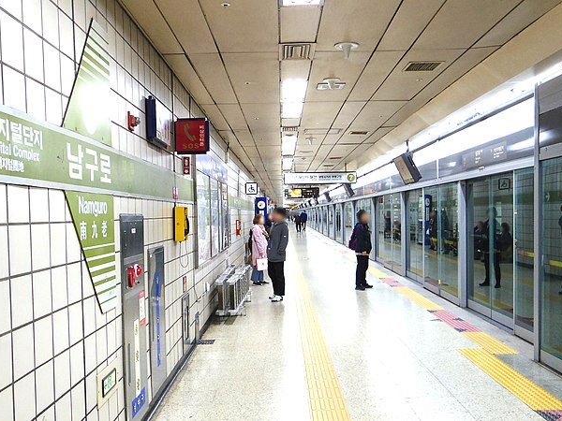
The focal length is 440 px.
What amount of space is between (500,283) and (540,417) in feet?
9.61

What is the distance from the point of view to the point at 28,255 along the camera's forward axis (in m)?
1.76

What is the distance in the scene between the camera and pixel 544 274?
423cm

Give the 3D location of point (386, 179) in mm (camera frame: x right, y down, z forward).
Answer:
(2594, -774, 10992)

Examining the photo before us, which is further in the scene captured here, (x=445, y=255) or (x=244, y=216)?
(x=244, y=216)

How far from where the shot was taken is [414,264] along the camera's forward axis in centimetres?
975

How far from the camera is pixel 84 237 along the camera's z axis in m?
2.26

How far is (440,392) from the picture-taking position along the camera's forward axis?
11.9 ft

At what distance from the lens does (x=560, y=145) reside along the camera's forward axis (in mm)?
3896

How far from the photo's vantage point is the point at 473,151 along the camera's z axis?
20.1 ft

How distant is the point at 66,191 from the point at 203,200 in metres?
3.55

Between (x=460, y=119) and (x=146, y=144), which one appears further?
(x=460, y=119)

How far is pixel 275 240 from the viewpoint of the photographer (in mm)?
7386

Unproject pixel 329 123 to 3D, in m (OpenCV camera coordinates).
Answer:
(0.80, -1.46, 7.41)

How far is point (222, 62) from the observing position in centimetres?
423

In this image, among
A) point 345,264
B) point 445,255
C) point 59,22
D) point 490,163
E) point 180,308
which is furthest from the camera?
point 345,264

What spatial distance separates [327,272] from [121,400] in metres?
8.43

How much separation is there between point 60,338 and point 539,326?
4.18 metres

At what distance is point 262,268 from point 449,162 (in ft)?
12.5

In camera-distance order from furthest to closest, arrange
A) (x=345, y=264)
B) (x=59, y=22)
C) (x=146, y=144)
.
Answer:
(x=345, y=264) → (x=146, y=144) → (x=59, y=22)

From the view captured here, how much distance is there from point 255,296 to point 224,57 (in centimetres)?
501

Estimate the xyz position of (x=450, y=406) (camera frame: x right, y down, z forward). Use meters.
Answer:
(1.28, 1.48, 3.38)
